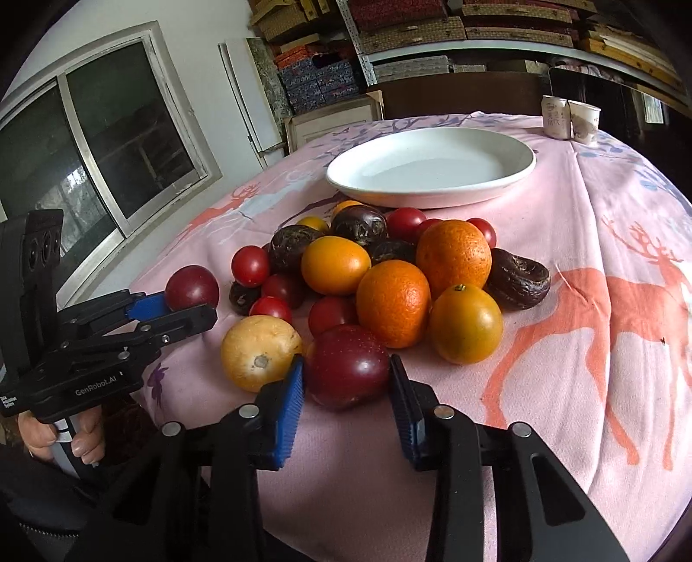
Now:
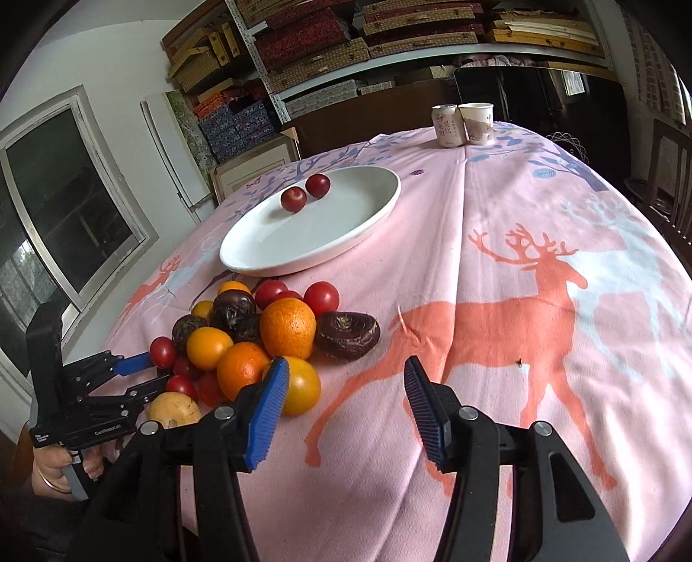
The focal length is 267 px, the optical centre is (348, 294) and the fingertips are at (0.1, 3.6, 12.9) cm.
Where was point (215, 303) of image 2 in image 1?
[336, 218]
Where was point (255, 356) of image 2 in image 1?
[422, 278]
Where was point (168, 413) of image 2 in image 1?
[259, 344]
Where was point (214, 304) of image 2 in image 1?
[335, 219]
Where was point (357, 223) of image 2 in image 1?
[495, 176]
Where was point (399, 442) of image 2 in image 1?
[588, 404]
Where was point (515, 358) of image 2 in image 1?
[660, 336]
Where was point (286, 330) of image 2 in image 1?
[471, 253]
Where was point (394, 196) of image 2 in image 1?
[533, 161]
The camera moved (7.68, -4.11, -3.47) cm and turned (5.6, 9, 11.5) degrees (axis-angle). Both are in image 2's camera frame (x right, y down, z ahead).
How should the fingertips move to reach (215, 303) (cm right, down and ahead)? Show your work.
Same point in image 1: (336, 218)
Lens distortion: too large to triangulate
Depth ≈ 23.0 cm
Right of the camera ≈ -12.6 cm
Down from the camera ≈ 0.8 cm
Offset = (right, down, depth) - fingertips = (-12.6, 0.8, 23.0) - (0.1, 3.6, 12.9) = (-12.7, -2.8, 10.1) cm
Is that point where the fingertips would close? no
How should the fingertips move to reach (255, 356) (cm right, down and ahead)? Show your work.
Same point in image 1: (422, 278)
Lens distortion: small
Without the rotation = (422, 278) rotated by (-5.6, -9, -11.5) degrees = (377, 294)
Shift in x = 377 - 255 = 122 px
Pixels from centre = 377 - 348 = 29 px
Depth = (focal length * move right - pixels from centre * move ahead) / shift = (267 * 7.68 - 29 * (-3.47)) / 122 = (2050.56 - (-100.63)) / 122 = 2151.19 / 122 = 17.6 cm
Right of the camera ≈ -6.5 cm
Down from the camera ≈ 4.3 cm
Offset = (right, down, depth) - fingertips = (-6.5, 4.3, 17.6) - (0.1, 3.6, 12.9) = (-6.6, 0.7, 4.7) cm
Is that point where the fingertips would close? no
